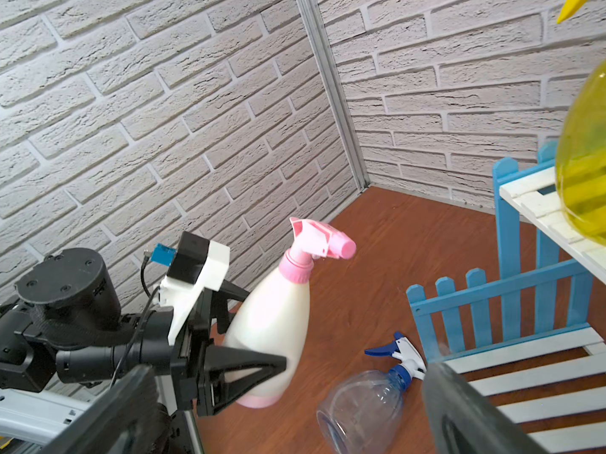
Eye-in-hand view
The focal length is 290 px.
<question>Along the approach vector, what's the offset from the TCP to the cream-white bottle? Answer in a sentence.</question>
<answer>Measured along the approach axis, the fingertips are short of the cream-white bottle by 13.8 centimetres.</answer>
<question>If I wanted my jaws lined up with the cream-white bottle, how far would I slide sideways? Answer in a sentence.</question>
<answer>Measured left/right from the fingertips, the cream-white bottle sits 2.2 centimetres left.</answer>
